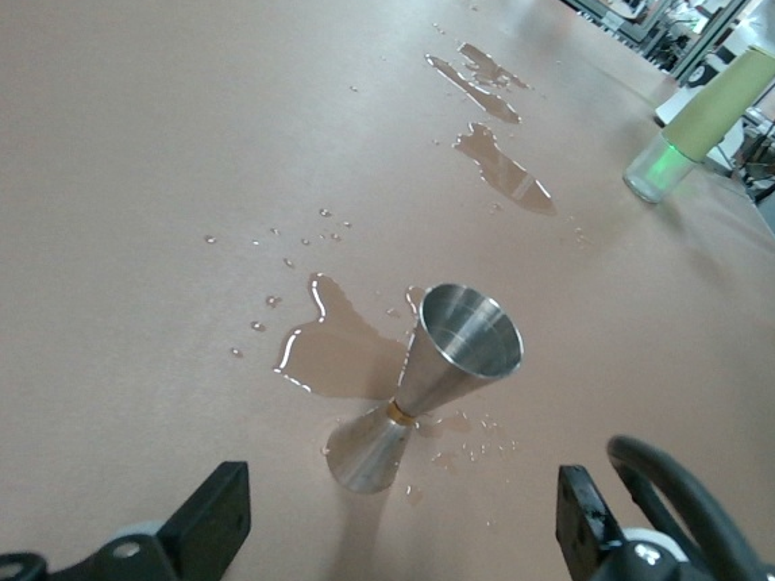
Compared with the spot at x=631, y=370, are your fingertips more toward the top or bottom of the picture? bottom
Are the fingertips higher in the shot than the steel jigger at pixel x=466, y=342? no
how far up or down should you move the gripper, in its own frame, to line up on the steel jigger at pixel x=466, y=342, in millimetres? up: 34
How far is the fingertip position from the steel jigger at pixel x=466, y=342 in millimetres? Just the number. 84
